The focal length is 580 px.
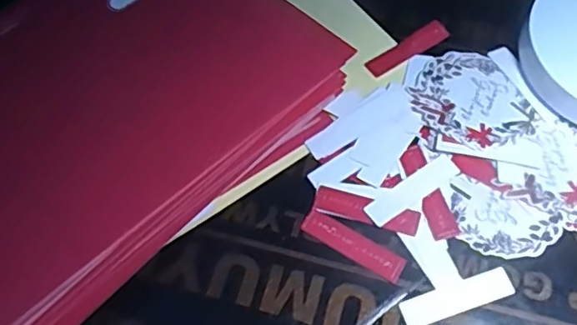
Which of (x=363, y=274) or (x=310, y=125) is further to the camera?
(x=310, y=125)

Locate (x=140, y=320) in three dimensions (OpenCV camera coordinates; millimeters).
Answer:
(-78, 83, 303)

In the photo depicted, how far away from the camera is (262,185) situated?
34.4 centimetres

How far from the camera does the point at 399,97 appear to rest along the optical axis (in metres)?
0.357

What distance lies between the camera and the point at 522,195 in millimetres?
325

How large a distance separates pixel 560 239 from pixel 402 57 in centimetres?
14.7

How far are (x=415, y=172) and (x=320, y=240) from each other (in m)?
0.069

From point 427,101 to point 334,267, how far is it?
0.386ft

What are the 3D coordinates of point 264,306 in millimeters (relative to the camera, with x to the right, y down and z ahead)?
(-13, 77, 308)

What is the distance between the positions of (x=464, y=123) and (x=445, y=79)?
35 millimetres

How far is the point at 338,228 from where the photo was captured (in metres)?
0.325

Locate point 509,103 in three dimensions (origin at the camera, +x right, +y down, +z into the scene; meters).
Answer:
(0.135, -0.036, 0.352)

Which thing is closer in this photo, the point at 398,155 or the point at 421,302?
the point at 421,302

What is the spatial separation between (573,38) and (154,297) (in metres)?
0.286

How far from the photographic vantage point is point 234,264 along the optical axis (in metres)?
0.319

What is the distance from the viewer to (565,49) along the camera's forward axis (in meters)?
0.346

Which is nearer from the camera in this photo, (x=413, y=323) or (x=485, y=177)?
(x=413, y=323)

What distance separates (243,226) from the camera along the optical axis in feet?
1.082

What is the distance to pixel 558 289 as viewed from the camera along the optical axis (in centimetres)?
30.3

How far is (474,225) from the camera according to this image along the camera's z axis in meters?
0.320

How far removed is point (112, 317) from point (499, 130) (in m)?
0.242
